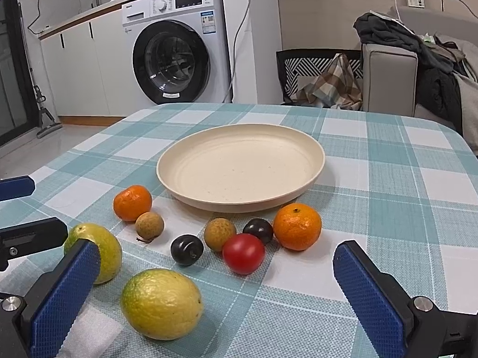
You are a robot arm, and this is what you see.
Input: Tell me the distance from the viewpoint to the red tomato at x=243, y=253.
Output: 19.5 centimetres.
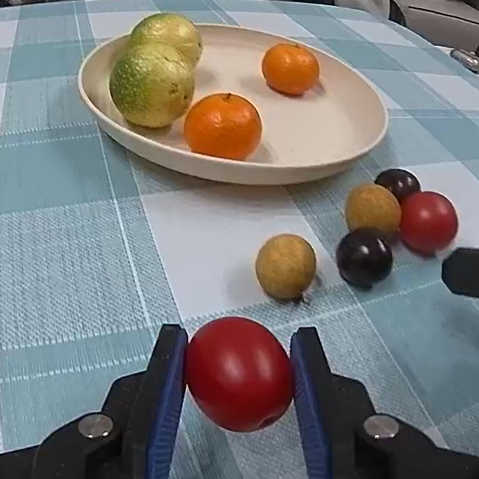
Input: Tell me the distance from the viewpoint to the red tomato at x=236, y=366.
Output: 10.7 centimetres.
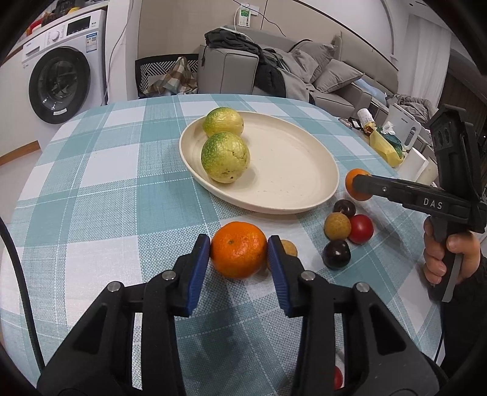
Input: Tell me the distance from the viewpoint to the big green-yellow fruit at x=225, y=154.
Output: 19.1 centimetres.
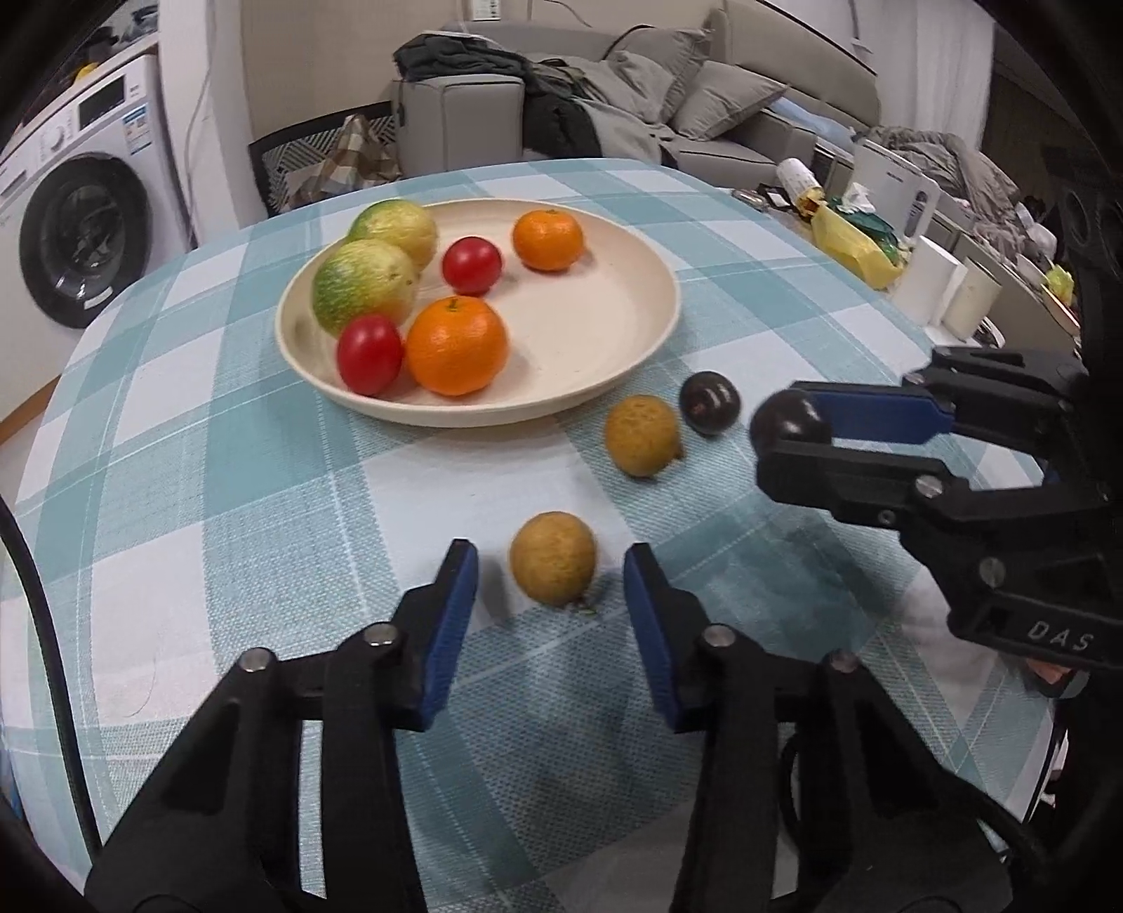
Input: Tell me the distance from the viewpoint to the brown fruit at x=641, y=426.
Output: 16.0 centimetres.
